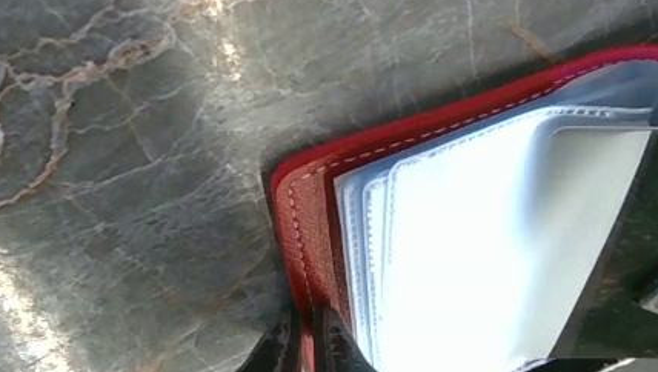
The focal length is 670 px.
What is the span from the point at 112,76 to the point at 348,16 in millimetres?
38

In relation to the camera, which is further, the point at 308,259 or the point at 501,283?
the point at 501,283

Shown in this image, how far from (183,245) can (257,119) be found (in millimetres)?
28

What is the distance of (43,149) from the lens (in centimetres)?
10.0

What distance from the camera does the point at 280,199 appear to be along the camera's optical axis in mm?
124

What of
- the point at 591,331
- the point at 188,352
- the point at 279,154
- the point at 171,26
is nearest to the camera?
the point at 171,26

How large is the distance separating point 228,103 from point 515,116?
2.26 inches

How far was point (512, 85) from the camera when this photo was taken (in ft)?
0.435

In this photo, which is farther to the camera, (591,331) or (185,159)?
(591,331)

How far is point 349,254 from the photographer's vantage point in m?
0.137

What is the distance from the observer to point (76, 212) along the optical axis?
0.108m

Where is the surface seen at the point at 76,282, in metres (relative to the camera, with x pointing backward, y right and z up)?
(-0.116, -0.045, -0.017)

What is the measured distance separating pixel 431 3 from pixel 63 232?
7.2cm

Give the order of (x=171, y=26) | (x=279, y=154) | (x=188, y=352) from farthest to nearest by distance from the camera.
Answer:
(x=188, y=352) → (x=279, y=154) → (x=171, y=26)

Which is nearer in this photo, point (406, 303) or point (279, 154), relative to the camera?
point (279, 154)

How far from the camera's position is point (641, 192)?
144 millimetres

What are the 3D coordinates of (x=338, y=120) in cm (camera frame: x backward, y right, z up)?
(-12.1, 0.2, 1.2)

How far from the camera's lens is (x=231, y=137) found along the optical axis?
4.45 inches

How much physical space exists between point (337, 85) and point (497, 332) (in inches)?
3.40

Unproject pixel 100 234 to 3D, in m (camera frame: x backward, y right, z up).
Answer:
(-0.113, -0.039, -0.008)

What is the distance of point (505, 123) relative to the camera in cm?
13.1

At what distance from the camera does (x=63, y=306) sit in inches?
4.65
